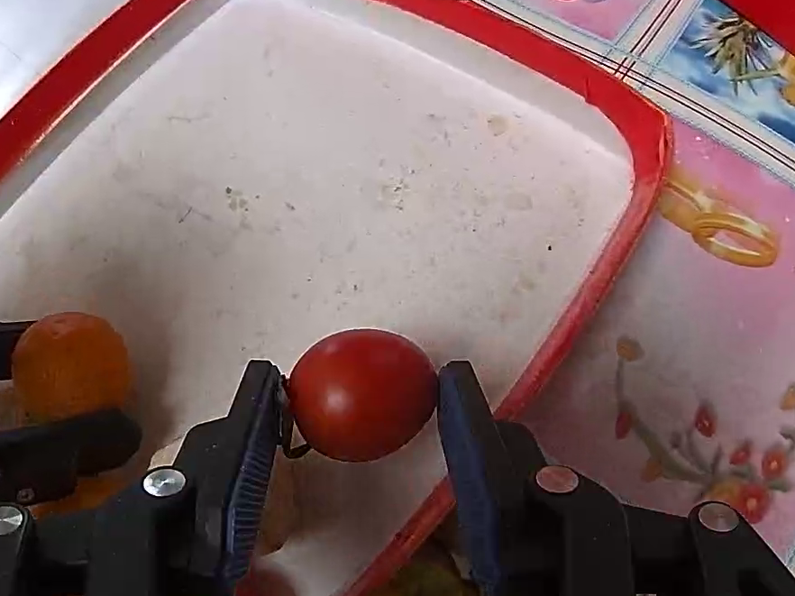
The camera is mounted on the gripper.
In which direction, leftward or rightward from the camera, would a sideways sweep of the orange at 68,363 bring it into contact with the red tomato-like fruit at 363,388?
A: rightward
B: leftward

A

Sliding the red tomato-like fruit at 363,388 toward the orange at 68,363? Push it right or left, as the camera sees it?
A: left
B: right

A

